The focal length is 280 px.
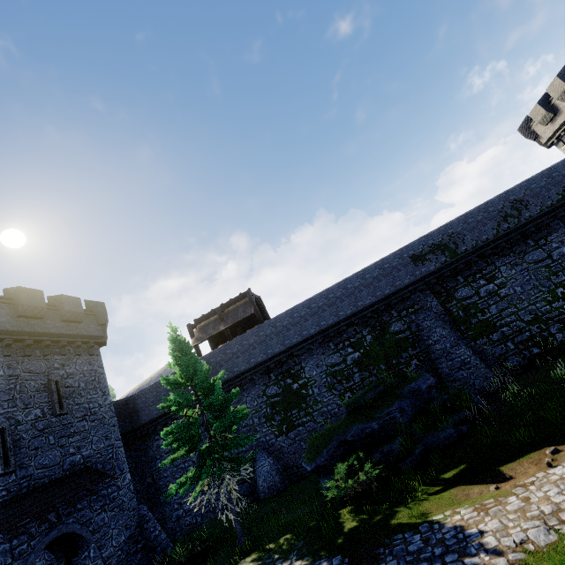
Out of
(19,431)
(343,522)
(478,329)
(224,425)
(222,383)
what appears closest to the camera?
(343,522)

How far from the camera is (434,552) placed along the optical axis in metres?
7.08

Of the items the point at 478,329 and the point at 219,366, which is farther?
the point at 219,366

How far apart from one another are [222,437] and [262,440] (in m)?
7.54

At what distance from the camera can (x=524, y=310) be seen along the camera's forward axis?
18078 millimetres

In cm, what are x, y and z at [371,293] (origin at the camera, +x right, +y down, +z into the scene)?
(636, 79, 2027)

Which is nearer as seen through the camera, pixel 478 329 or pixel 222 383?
pixel 478 329

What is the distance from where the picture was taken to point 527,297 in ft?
59.7

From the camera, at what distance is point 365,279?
2059cm

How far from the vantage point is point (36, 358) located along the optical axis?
16188mm

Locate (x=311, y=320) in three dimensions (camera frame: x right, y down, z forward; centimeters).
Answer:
(212, 284, 2091)

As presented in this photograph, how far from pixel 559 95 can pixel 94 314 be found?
132ft

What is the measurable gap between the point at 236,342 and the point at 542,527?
18.3m

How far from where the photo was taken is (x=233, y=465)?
45.2ft

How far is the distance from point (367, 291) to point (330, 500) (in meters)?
12.6

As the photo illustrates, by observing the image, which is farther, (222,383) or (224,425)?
(222,383)

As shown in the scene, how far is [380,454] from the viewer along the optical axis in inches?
496

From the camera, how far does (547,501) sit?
6.89 metres

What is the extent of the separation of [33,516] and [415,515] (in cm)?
1610

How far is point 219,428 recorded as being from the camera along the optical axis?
1286 centimetres

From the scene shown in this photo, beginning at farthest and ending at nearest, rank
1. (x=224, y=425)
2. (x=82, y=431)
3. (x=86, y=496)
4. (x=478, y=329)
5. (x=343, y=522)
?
(x=478, y=329) > (x=82, y=431) > (x=86, y=496) > (x=224, y=425) > (x=343, y=522)

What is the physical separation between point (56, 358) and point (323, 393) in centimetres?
1722

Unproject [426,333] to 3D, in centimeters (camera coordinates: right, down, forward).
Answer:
(954, 336, 1867)
